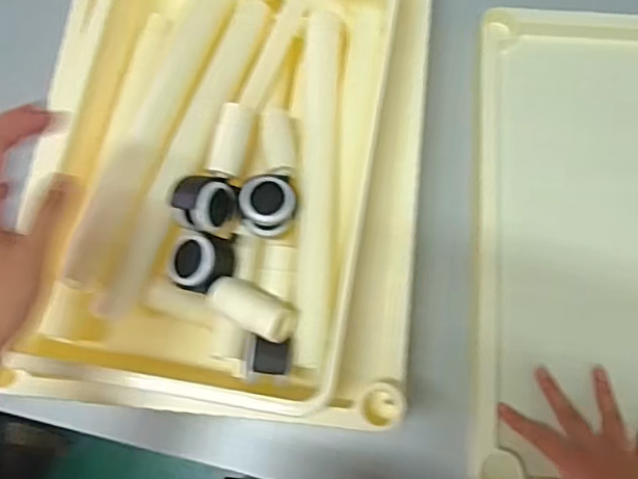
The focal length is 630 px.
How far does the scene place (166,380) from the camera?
49.7 centimetres

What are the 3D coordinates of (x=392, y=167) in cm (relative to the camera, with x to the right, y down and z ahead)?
(6.7, -6.5, 57.0)

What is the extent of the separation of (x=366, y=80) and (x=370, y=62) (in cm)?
1.6

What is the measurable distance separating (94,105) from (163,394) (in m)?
0.25

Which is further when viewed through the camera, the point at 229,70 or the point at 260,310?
the point at 229,70

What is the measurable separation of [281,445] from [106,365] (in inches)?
8.58

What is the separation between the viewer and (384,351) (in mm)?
547

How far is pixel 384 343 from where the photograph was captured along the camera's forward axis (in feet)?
1.80

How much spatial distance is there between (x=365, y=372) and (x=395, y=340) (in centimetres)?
3.8

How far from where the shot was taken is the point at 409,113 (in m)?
0.58

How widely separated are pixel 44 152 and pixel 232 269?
0.21 metres

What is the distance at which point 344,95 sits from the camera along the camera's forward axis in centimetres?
57.3

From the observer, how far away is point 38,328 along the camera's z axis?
0.51m

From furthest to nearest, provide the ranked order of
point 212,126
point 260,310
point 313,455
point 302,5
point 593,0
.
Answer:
point 593,0 → point 313,455 → point 302,5 → point 212,126 → point 260,310

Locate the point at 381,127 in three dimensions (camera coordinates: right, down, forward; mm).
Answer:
(58, -104, 578)

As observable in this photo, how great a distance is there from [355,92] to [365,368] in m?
0.25

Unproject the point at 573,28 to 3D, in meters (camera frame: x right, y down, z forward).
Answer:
(0.271, -0.225, 0.656)

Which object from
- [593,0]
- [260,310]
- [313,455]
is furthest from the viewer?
[593,0]

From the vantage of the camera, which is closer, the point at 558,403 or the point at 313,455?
the point at 558,403

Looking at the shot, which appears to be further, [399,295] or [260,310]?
[399,295]

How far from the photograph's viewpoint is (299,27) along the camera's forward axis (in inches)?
22.30

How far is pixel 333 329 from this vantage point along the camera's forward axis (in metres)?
0.47

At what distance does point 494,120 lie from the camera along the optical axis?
0.62 meters
